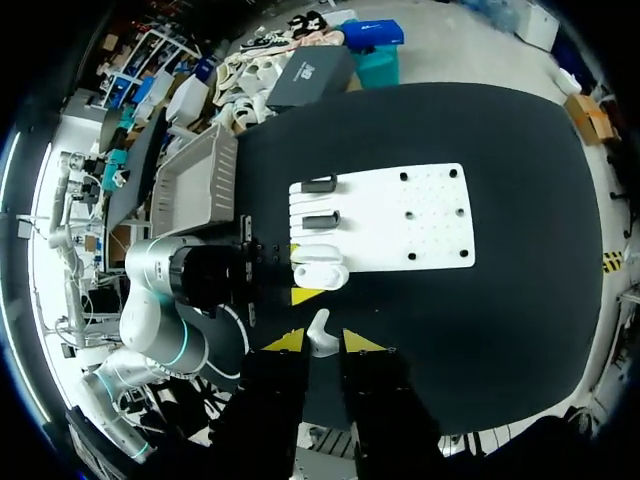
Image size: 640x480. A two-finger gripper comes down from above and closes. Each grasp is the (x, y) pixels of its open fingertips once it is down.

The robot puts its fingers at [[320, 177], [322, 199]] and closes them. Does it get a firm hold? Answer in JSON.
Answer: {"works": true}

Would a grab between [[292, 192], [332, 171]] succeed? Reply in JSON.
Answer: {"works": false, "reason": "slips"}

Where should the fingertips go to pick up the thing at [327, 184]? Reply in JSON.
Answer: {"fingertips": [[322, 176], [323, 199]]}

